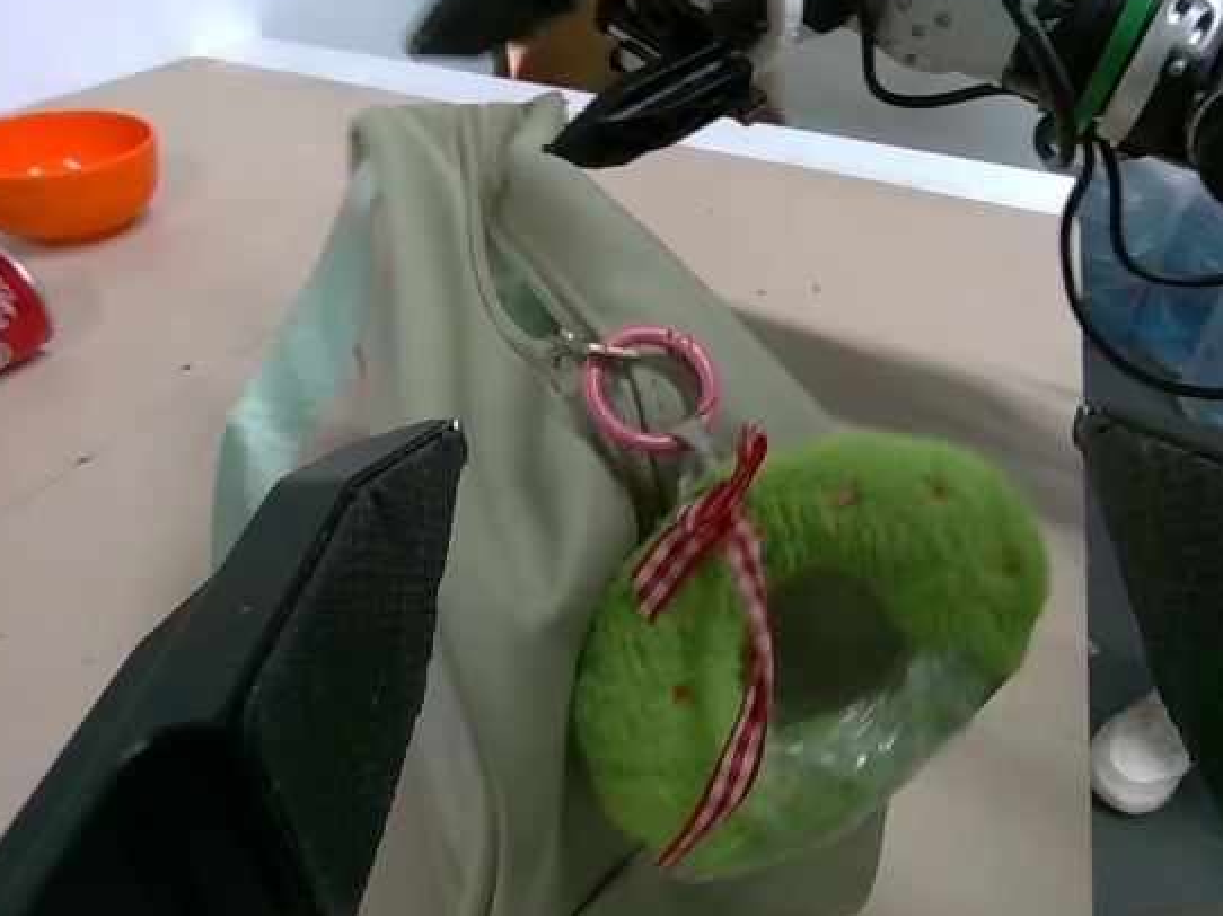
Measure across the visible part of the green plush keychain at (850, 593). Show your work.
Physical span ≈ 8.3 cm
Opposite edges: (611, 813), (989, 467)
Apparent span = √((989 - 611)² + (813 - 467)²) = 512 px
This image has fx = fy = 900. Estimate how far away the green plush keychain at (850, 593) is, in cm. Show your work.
Distance from the camera = focal length × physical span / apparent span = 900 × 8.3 / 512 = 14.6 cm
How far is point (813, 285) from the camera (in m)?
0.51
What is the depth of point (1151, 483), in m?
0.09
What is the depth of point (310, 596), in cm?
6.6
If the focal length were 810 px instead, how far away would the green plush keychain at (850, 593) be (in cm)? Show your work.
Distance from the camera = focal length × physical span / apparent span = 810 × 8.3 / 512 = 13.1 cm
